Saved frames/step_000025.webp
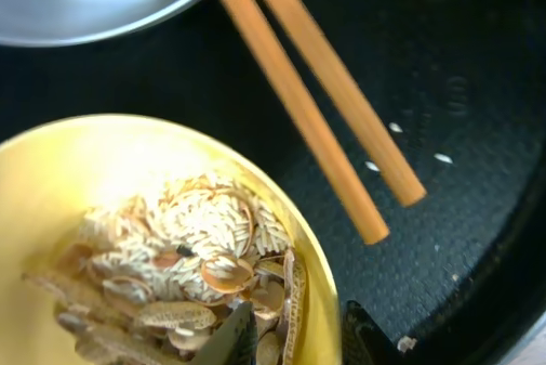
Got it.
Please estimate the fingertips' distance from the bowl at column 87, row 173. Distance is 3.3 inches.
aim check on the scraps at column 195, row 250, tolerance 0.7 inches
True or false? false
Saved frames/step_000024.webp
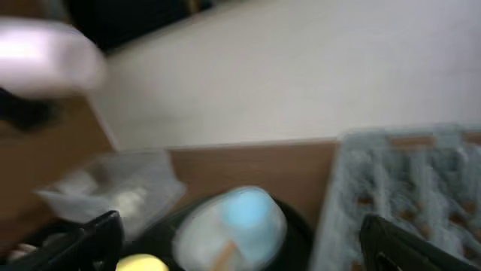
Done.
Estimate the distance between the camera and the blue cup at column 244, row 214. The depth is 13.5 inches.
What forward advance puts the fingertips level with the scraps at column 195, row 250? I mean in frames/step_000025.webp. The scraps at column 195, row 250: 1.3 inches.
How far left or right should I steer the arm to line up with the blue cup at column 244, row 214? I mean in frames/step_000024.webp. Maybe 0.3 inches to the right.
